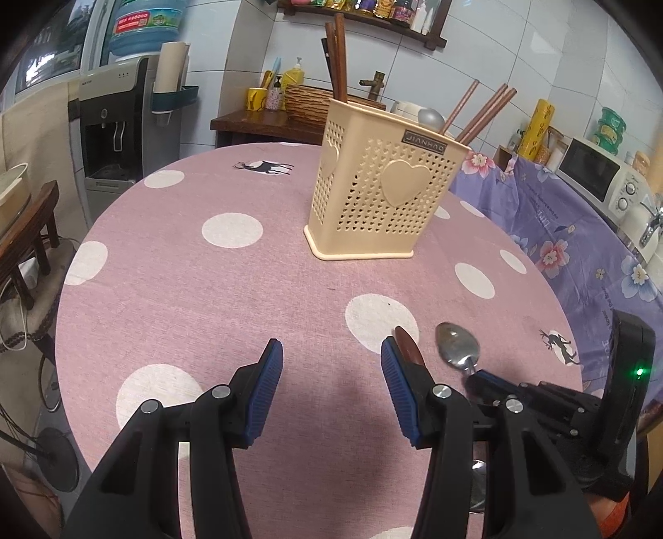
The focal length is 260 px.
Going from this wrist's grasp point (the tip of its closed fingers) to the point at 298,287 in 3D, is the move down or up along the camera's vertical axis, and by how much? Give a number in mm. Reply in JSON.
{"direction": "up", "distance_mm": 27}

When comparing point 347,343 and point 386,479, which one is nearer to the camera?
point 386,479

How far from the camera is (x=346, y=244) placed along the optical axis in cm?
26.4

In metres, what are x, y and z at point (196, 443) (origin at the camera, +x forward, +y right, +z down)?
(0.051, -0.037, 0.045)

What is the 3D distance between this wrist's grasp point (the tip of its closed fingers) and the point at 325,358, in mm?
61

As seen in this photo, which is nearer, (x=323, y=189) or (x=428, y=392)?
(x=428, y=392)

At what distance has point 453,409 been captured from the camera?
6.6 centimetres

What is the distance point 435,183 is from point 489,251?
257 millimetres

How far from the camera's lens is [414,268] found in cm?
29.8

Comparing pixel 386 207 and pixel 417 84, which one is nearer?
pixel 386 207

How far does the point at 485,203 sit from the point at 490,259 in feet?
1.687

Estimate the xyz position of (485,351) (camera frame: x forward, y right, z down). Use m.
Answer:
(0.226, 0.162, 0.077)

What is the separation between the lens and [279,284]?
0.228 meters

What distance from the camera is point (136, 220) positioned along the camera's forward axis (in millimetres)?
239

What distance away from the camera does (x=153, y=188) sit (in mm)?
296

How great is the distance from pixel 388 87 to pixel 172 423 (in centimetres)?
132.3

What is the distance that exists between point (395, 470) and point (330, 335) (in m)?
0.118

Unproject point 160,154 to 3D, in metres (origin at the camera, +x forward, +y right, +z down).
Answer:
(0.668, -0.610, -0.440)

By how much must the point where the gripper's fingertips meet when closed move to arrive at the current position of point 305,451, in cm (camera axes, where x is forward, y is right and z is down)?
(0.1, -1.7, 7.3)

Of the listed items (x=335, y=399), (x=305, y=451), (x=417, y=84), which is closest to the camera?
(x=305, y=451)

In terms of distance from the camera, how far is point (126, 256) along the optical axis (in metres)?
0.199

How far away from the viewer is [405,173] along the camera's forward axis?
0.213 m

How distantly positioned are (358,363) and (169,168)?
0.435 m

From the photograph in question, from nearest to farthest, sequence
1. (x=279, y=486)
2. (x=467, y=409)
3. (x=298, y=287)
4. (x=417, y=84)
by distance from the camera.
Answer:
(x=467, y=409) → (x=279, y=486) → (x=298, y=287) → (x=417, y=84)

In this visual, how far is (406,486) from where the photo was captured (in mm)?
122

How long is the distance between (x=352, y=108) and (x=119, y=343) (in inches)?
9.95

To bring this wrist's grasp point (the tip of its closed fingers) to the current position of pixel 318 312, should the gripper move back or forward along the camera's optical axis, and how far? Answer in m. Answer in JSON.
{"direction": "forward", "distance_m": 0.085}
